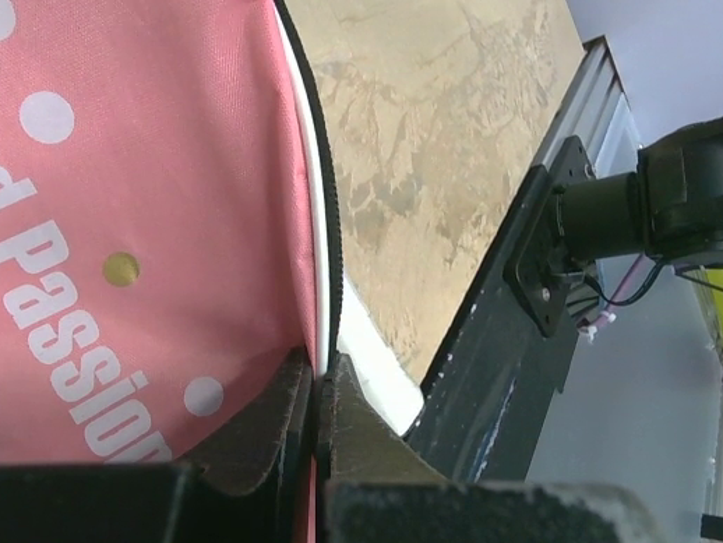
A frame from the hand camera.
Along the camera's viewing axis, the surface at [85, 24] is 118 millimeters out.
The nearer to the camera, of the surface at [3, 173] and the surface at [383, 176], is the surface at [3, 173].
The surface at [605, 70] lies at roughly 610 millimeters from the camera.
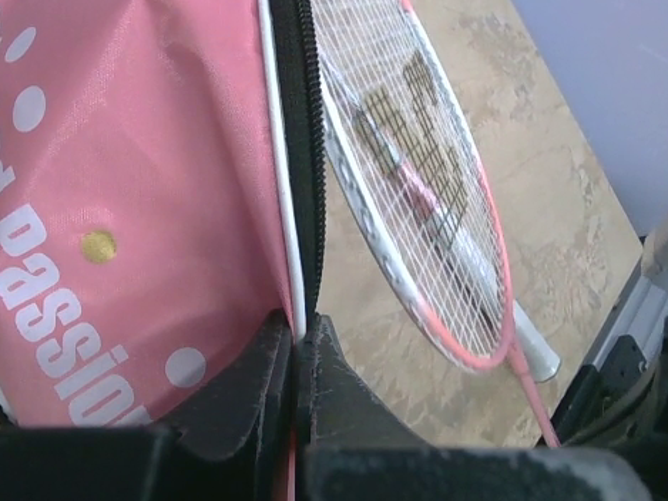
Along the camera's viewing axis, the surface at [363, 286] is 380 millimeters out.
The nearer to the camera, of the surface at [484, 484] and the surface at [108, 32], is the surface at [484, 484].
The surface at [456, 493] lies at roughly 31 millimeters from the camera.
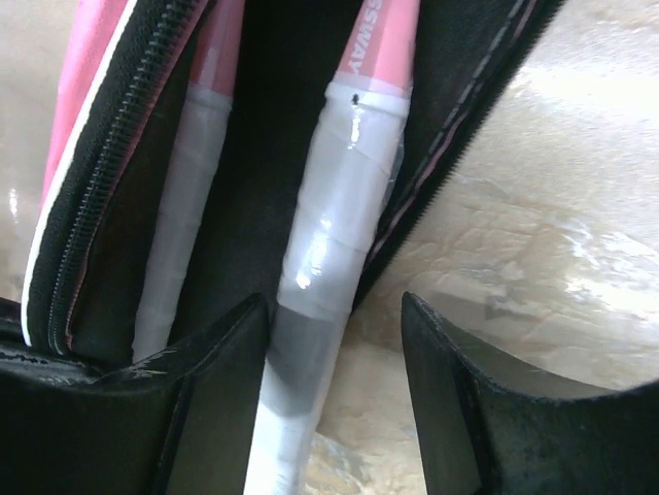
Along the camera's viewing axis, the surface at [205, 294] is 202 millimeters out.
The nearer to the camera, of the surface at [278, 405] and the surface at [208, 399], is the surface at [208, 399].
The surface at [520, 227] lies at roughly 140 millimeters from the camera.
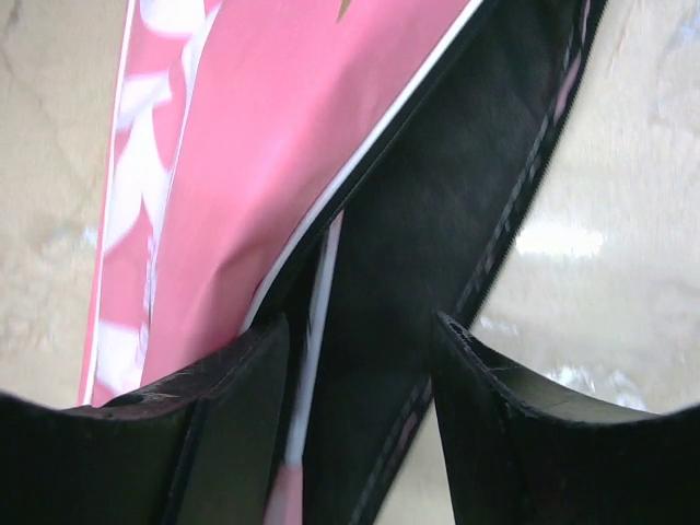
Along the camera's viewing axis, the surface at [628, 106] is 194 millimeters out.
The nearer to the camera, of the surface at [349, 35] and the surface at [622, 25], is the surface at [349, 35].
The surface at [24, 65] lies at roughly 229 millimeters from the camera.
